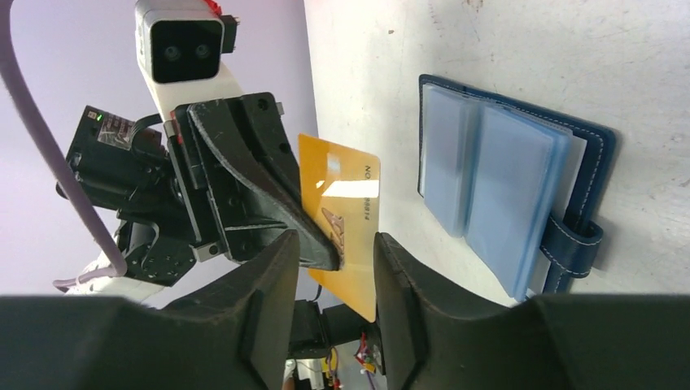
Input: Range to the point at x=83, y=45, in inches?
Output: 24.2 inches.
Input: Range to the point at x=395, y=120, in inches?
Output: 13.7 inches.
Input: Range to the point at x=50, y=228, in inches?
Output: 26.8 inches.
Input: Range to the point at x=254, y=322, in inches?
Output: 2.7 inches.
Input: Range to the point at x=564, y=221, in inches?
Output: 6.5 inches.
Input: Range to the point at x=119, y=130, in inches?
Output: 9.8 inches.
